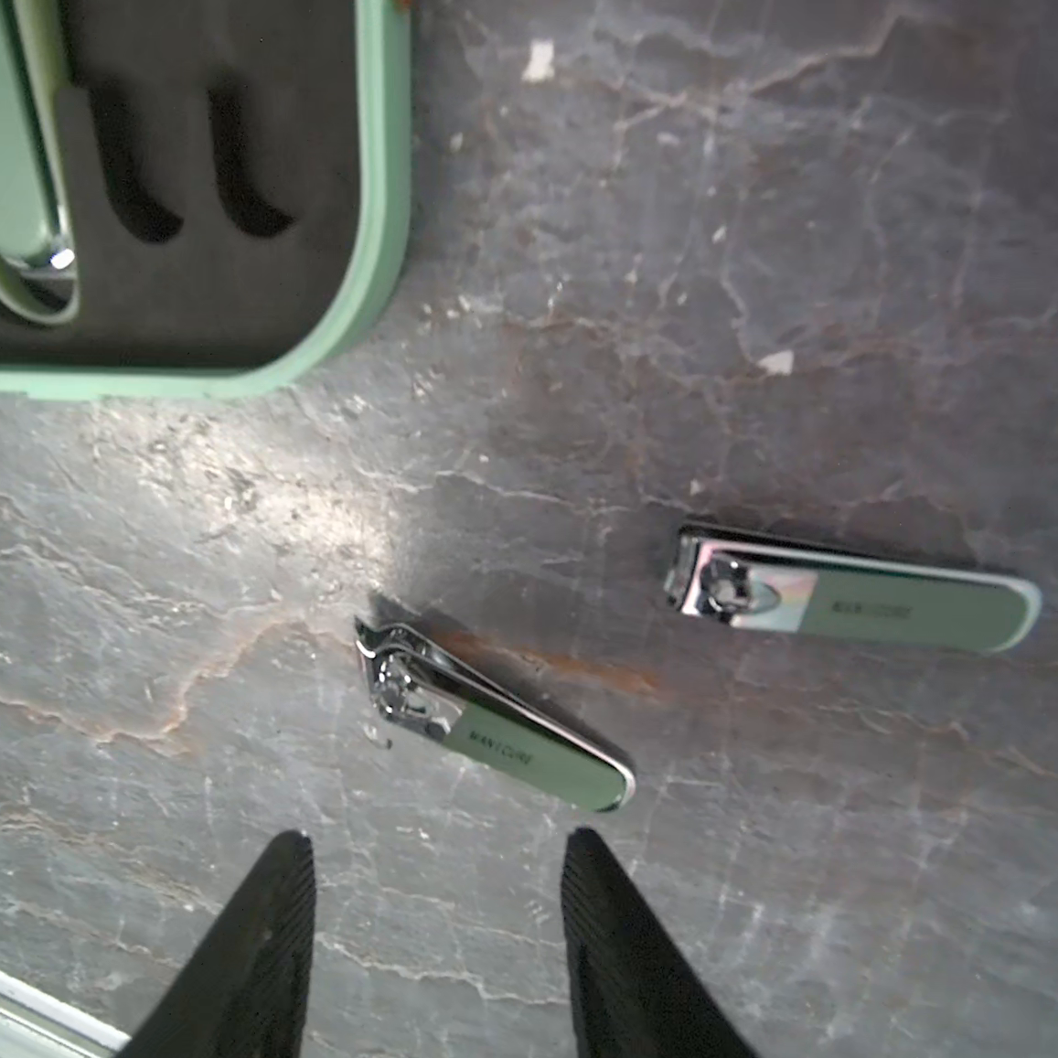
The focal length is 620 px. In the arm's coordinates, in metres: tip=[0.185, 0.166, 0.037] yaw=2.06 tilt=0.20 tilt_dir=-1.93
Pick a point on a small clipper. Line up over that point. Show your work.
Small clipper: pixel (432, 695)
Spot straight below the gripper: (463, 754)
Gap right in the picture ~ -0.005 m
Gap up in the picture ~ 0.013 m
Picture right, in the arm's axes = (cos(yaw), sin(yaw)) = (cos(2.06), sin(2.06)) = (-0.470, 0.883)
Picture up, in the arm's axes = (-sin(yaw), cos(yaw)) = (-0.883, -0.470)
Move = gap right * picture right + gap up * picture up = -0.005 * (-0.470, 0.883) + 0.013 * (-0.883, -0.470) = (-0.009, -0.011) m
New position = tip + move = (0.185, 0.166) + (-0.009, -0.011) = (0.176, 0.155) m
Length of the move = sqrt((-0.009)**2 + (-0.011)**2) = 0.014 m
Already lined up (within 0.02 m)? 0.014 < 0.02, so yes
